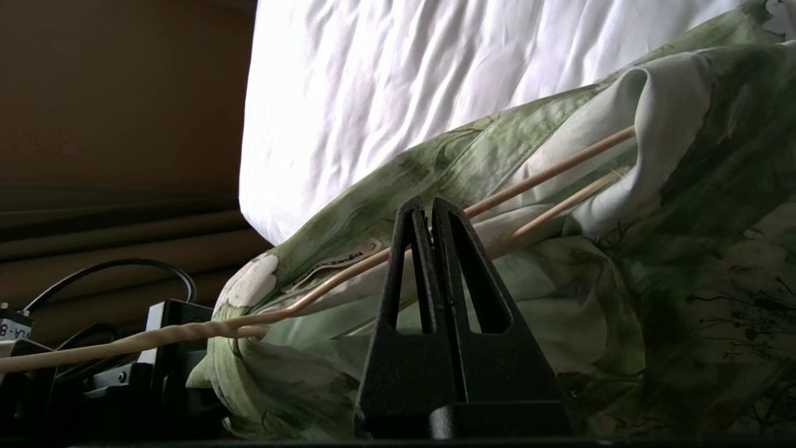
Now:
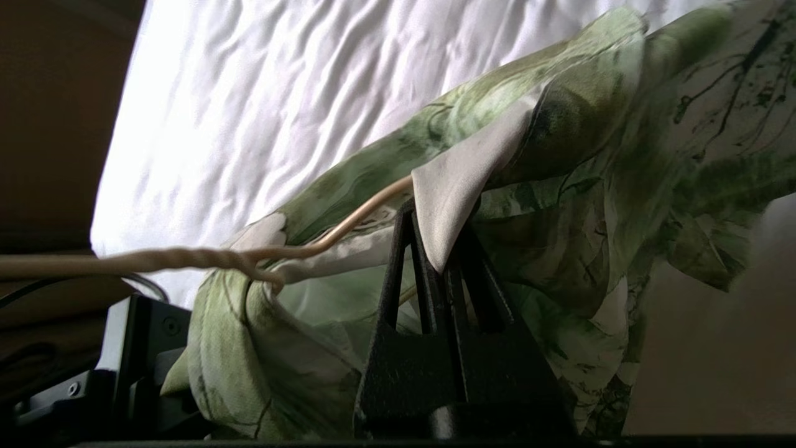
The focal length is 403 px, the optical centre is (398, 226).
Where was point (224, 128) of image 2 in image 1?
[326, 97]
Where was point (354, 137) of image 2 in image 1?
[444, 94]
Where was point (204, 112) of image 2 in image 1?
[309, 83]
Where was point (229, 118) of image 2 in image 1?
[330, 87]
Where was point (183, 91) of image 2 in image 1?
[291, 65]
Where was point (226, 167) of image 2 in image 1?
[330, 135]
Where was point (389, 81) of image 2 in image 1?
[479, 28]
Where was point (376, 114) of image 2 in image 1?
[467, 66]
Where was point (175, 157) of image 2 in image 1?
[289, 129]
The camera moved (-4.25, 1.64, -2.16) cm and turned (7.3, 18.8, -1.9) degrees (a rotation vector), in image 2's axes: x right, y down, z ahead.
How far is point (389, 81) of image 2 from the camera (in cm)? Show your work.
Same point in image 1: (479, 28)
Lens distortion: small
With the camera's turn undone = (479, 28) rotated by (-7.3, -18.8, 1.9) degrees = (350, 91)
Disparity in x = 350 - 389 = -39 px
Pixels from centre = 350 - 398 = -48 px
Depth = (focal length · move right - pixels from centre · move ahead) / disparity = (403 · (-4.25) - (-48) · (-2.16)) / (-39) = (-1712.75 - 103.68) / (-39) = -1816.43 / (-39) = 46.6 cm
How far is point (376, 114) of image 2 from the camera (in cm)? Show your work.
Same point in image 1: (467, 66)
Lens distortion: small
With the camera's turn undone = (467, 66) rotated by (-7.3, -18.8, 1.9) degrees = (338, 124)
Disparity in x = 338 - 376 = -38 px
Pixels from centre = 338 - 398 = -60 px
Depth = (focal length · move right - pixels from centre · move ahead) / disparity = (403 · (-4.25) - (-60) · (-2.16)) / (-38) = (-1712.75 - 129.6) / (-38) = -1842.35 / (-38) = 48.5 cm
